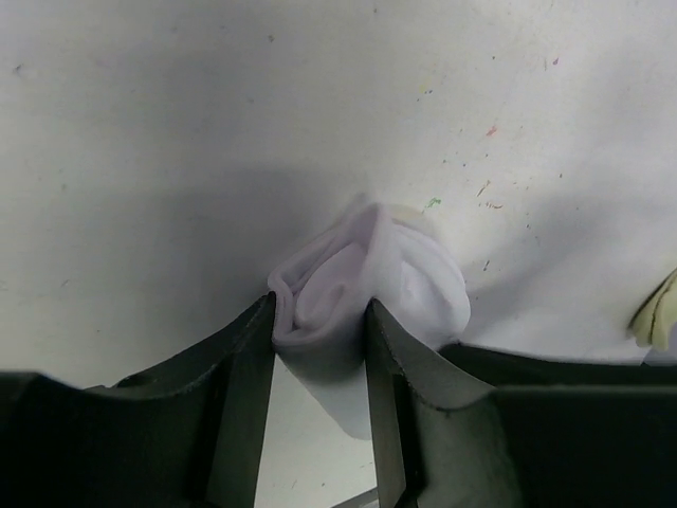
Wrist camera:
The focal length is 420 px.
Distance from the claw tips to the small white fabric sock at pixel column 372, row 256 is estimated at 0.026 meters.
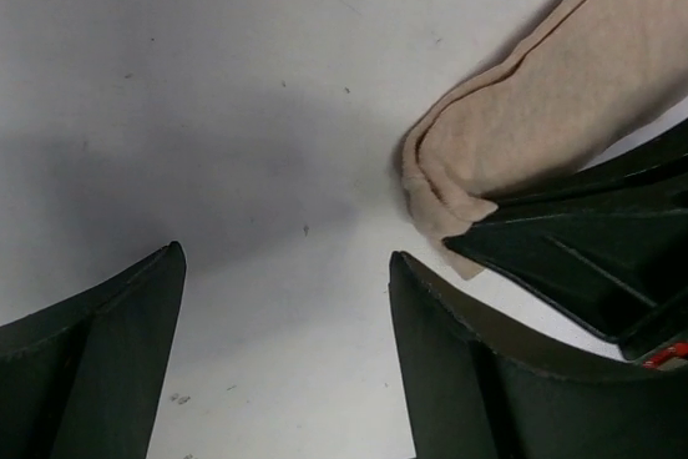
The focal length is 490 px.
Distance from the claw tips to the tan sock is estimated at 0.167 meters.
